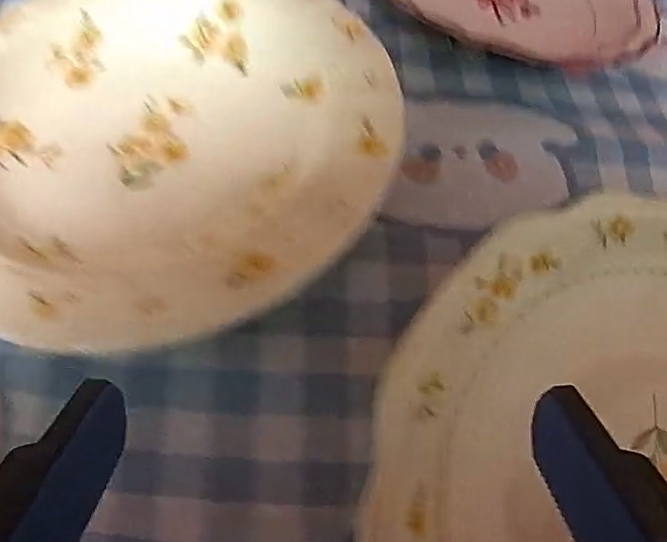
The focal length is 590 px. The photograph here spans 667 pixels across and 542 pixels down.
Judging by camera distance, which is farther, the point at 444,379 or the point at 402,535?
the point at 444,379

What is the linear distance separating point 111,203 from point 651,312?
20.8 centimetres

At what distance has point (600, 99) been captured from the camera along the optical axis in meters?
0.28

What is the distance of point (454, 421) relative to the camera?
0.550 feet

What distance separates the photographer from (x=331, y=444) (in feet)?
0.60

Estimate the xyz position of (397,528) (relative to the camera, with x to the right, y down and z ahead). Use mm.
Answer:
(16, 66, 141)

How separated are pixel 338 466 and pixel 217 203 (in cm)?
10.3

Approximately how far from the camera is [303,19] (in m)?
0.24

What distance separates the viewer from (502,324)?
184 mm

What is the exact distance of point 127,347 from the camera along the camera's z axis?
0.518 ft

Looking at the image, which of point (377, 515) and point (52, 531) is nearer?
point (52, 531)

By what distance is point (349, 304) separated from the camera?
0.21 m

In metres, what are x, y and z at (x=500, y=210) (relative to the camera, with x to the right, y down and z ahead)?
(0.069, -0.024, 0.234)

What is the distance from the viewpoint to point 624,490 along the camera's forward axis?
0.08 m

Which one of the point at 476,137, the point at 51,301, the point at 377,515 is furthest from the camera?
the point at 476,137

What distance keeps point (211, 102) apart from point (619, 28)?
0.721 feet

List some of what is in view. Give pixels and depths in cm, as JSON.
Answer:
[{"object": "blue-and-white checked tablecloth", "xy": [224, 400], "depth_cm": 18.7}]

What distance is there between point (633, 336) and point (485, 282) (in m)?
0.07
